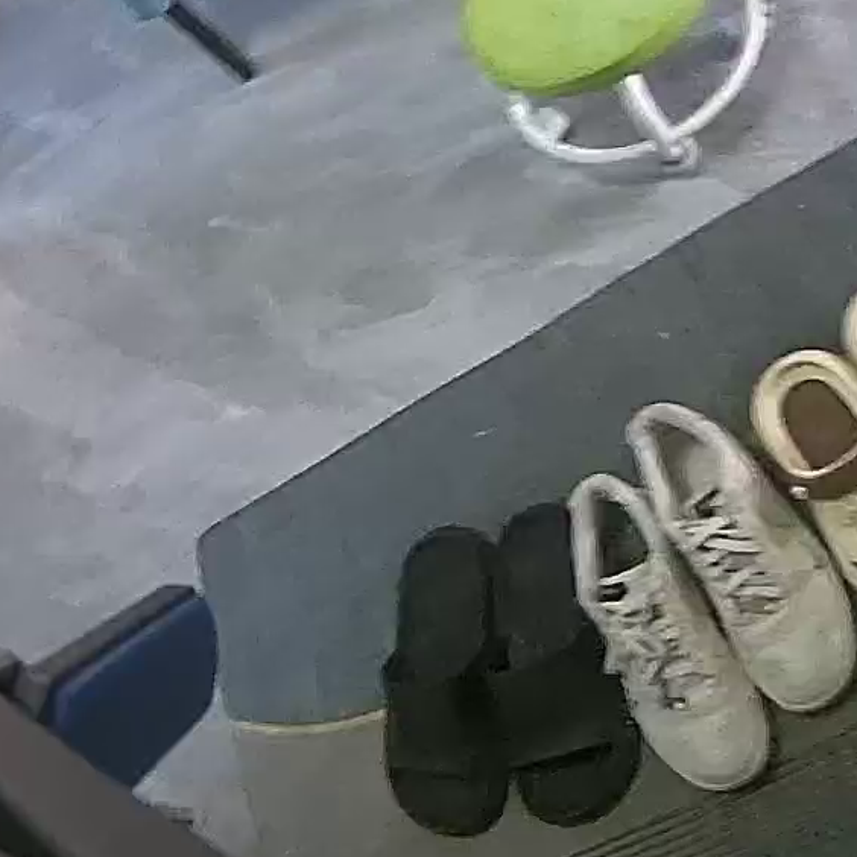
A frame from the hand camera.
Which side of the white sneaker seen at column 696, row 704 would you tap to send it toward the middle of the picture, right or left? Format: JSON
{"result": "right"}

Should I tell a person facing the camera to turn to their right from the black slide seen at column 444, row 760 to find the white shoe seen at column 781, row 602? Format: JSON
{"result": "no"}

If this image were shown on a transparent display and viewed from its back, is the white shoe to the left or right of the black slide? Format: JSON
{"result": "left"}

